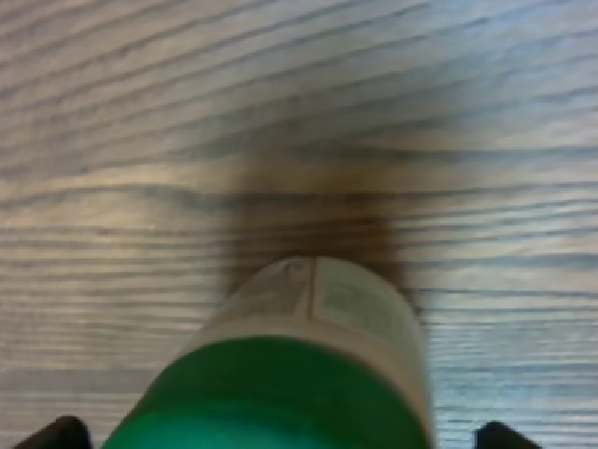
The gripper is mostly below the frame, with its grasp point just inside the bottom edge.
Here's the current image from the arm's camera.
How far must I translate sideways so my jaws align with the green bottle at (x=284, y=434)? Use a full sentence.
The TCP must translate sideways to align with the green bottle at (x=284, y=434), by 0.1cm to the left.
